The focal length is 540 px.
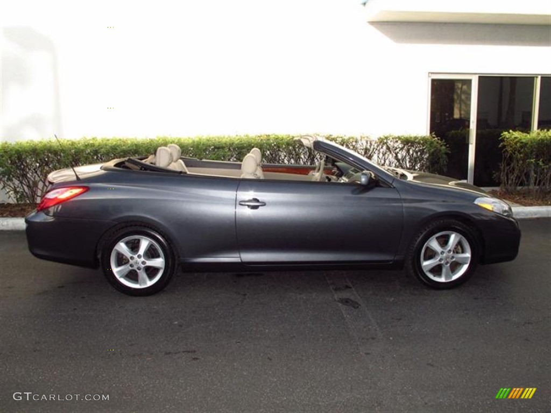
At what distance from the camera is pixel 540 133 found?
9336 millimetres

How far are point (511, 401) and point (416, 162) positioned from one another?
6767 millimetres

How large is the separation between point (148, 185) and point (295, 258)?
150 centimetres

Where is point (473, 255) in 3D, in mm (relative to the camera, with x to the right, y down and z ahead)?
(1885, 463, 5086)

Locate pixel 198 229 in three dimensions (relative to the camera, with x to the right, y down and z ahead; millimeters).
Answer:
(-692, 206, 4828)

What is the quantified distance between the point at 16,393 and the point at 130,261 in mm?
1680

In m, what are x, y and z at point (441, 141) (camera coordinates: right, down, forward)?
(3.17, -1.25, 10.20)

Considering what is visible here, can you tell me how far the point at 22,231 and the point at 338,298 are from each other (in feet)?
17.1

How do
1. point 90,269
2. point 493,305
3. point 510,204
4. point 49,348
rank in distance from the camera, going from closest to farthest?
point 49,348
point 493,305
point 90,269
point 510,204

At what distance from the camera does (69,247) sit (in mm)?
4863

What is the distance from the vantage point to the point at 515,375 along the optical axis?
352 cm

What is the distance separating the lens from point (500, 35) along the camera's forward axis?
10273mm

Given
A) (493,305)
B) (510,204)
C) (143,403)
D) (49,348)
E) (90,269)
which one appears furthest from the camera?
(510,204)

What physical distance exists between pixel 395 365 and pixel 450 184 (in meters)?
2.46

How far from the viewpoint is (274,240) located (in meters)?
4.87

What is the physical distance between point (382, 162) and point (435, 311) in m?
5.38

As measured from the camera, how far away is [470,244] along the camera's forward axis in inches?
200

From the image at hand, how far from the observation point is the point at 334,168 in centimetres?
597

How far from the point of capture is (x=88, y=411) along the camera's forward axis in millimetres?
3123

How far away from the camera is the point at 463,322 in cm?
438

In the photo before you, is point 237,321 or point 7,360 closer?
point 7,360

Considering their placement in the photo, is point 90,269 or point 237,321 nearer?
point 237,321

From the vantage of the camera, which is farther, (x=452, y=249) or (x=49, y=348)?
(x=452, y=249)
